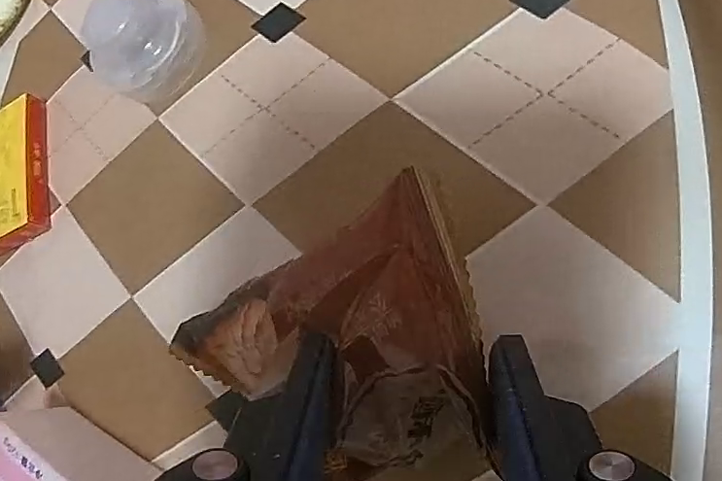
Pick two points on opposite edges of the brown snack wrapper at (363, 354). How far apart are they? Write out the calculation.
True size ≈ 5.2 cm
Opposite edges: (296, 258), (430, 451)
Size in pixels = sqrt((430 - 296)^2 + (451 - 258)^2) = 235 px
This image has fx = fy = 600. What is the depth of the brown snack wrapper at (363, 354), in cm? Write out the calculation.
Distance = focal length * true size / size in pixels = 600 * 5.2 / 235 = 13.3 cm
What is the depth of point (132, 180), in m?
0.19
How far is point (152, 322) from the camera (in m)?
0.17
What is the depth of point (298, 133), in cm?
17.2
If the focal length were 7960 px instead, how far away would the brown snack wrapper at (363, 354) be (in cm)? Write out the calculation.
Distance = focal length * true size / size in pixels = 7960 * 5.2 / 235 = 176.1 cm
